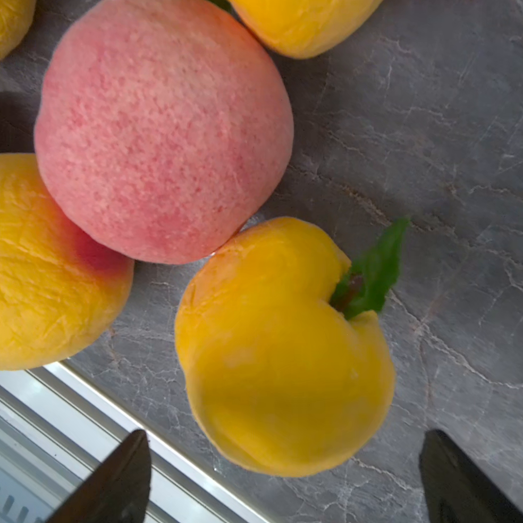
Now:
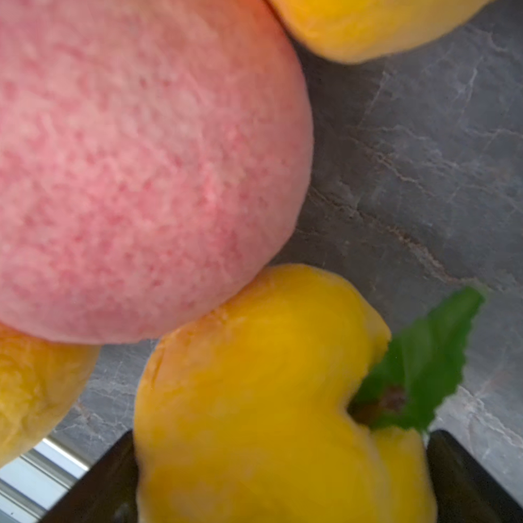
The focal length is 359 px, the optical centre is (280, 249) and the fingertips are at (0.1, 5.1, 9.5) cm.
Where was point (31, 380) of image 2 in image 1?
[85, 313]
